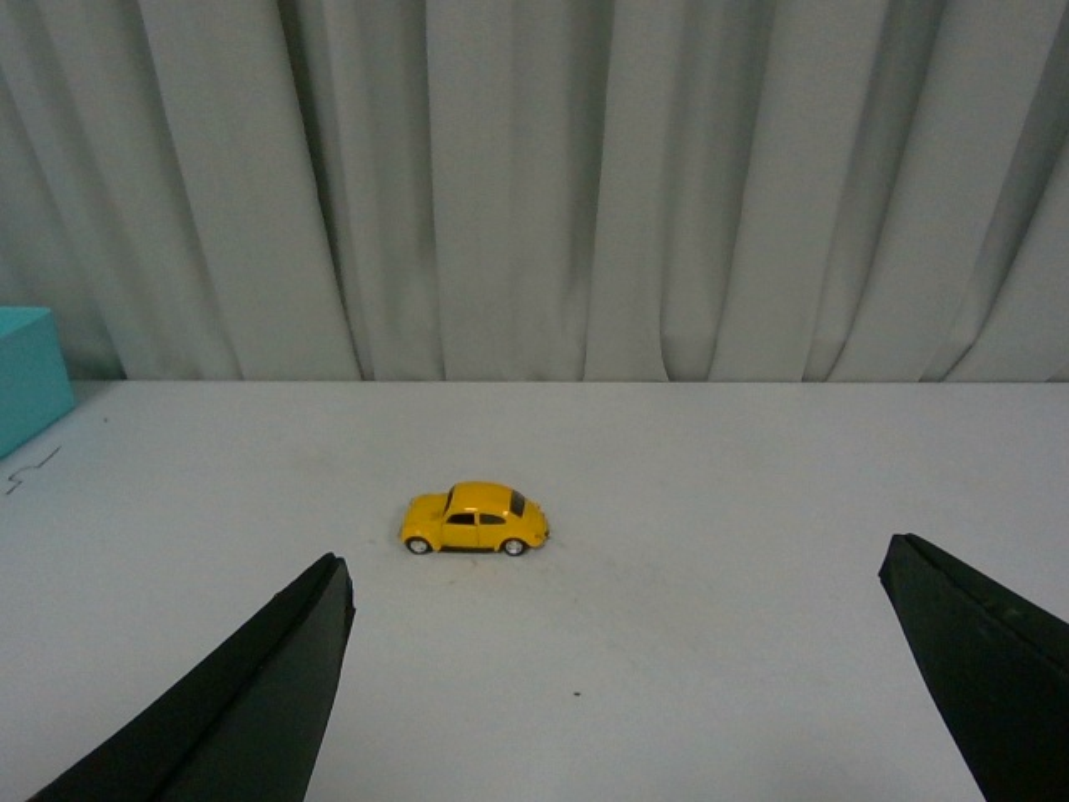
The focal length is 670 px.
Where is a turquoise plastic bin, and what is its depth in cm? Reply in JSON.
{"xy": [30, 326], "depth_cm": 58.3}
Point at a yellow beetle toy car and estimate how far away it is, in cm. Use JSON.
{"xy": [485, 517], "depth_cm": 43.8}
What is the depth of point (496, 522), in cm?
44.0
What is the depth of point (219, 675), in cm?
7.6
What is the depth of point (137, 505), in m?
0.523
